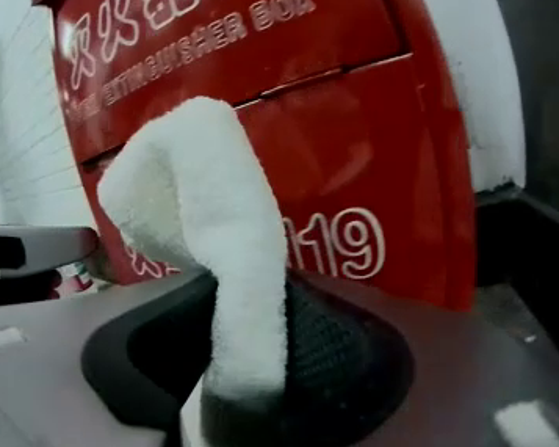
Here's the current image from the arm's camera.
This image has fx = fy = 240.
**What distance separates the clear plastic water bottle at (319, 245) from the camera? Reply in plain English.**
I can't find the clear plastic water bottle in this picture.

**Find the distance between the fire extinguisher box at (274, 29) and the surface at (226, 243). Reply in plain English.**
The distance is about 116 mm.

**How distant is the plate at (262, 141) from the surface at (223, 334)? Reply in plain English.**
There isn't a plate in this view.

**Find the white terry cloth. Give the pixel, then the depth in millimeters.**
(204, 215), 92 mm

